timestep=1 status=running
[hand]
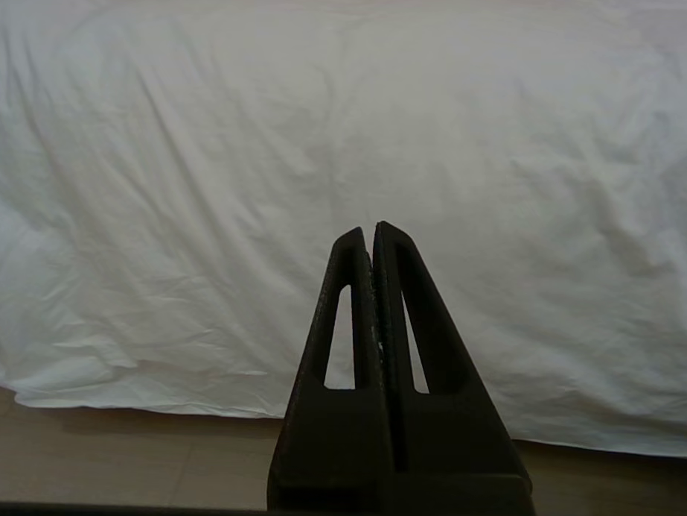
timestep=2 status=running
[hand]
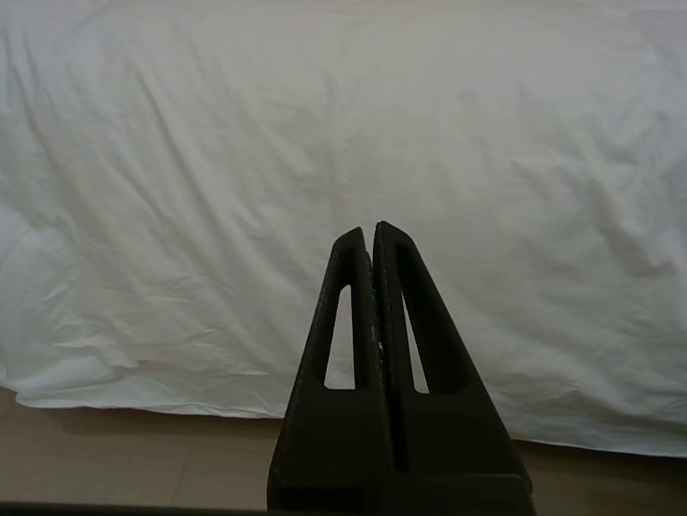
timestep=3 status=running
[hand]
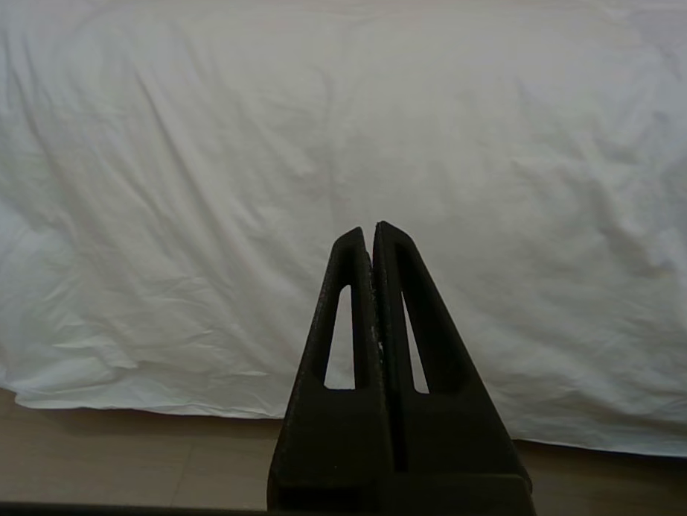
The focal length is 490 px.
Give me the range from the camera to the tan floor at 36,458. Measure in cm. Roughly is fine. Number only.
74

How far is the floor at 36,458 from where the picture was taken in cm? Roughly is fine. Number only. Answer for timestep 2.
74

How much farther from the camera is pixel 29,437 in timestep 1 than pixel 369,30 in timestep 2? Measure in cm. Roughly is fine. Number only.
27

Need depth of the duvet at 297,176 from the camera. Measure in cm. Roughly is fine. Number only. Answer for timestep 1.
48

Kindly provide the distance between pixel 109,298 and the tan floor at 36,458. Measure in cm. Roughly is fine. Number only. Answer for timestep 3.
40

